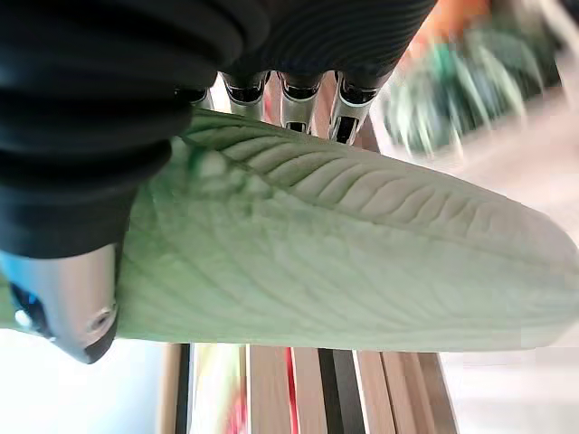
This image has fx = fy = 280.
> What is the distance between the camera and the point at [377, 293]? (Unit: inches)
3.6
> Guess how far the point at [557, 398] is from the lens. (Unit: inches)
14.9
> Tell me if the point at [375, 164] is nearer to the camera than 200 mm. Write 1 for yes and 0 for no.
1
